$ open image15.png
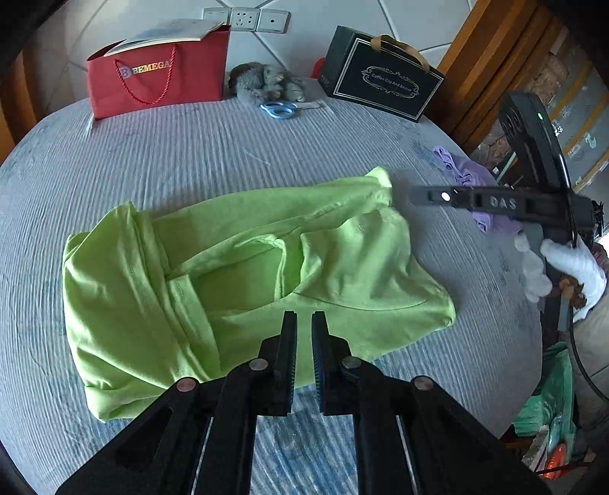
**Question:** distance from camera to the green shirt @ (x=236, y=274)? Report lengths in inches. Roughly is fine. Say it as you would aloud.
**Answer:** Nine inches.

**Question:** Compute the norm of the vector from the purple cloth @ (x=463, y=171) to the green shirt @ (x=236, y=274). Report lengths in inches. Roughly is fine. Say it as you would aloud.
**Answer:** Twenty inches.

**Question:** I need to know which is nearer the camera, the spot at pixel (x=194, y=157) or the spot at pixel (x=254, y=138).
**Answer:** The spot at pixel (x=194, y=157).

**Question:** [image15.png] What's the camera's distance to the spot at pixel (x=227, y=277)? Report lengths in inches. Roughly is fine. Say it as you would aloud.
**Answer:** Eight inches.

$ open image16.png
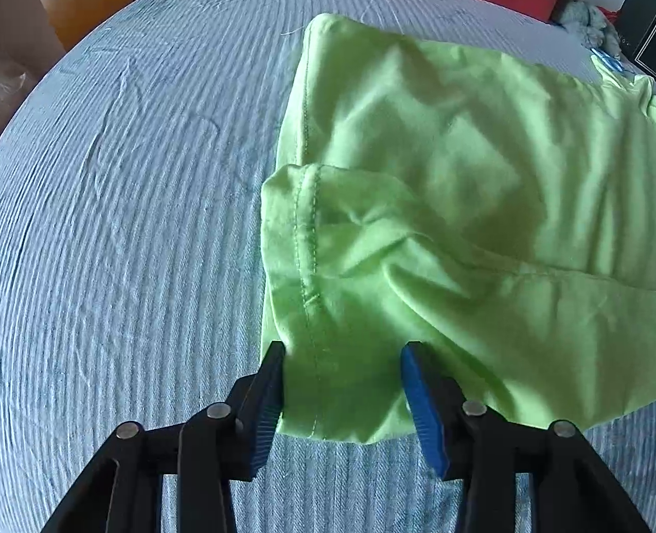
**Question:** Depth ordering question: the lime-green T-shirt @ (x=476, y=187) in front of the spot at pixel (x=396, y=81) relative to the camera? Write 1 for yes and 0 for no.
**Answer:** 1

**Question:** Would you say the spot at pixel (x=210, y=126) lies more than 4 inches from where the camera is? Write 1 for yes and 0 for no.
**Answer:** 1

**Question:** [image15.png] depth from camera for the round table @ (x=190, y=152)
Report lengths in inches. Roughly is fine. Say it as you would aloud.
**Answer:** Eleven inches.

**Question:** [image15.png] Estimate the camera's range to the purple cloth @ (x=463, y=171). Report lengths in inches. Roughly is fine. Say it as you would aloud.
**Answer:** Sixteen inches.

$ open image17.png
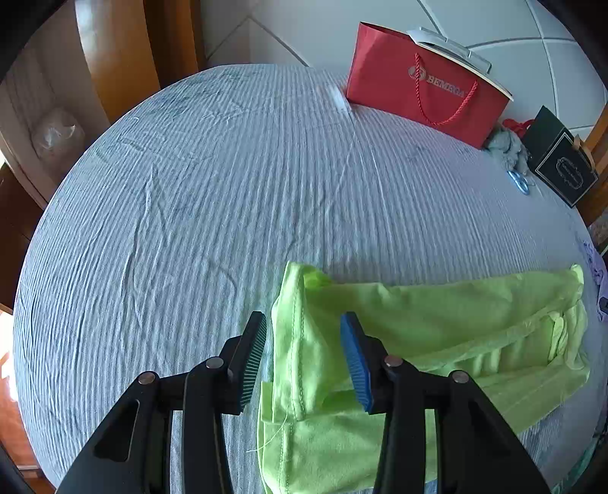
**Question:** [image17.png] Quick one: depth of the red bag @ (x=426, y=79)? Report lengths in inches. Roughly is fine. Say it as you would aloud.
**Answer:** Nine inches.

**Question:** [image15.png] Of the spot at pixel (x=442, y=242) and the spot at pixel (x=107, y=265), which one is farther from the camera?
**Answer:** The spot at pixel (x=442, y=242).

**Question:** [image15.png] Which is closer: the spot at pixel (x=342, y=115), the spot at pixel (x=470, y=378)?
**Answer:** The spot at pixel (x=470, y=378).

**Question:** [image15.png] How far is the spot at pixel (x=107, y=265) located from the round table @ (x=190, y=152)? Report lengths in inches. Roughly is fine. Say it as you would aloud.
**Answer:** Eight inches.

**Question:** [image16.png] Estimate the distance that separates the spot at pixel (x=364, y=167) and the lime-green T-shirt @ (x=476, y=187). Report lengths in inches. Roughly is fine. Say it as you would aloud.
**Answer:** Two inches.

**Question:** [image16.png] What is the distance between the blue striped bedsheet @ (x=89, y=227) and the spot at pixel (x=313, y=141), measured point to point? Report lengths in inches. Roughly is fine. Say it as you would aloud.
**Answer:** Six inches.

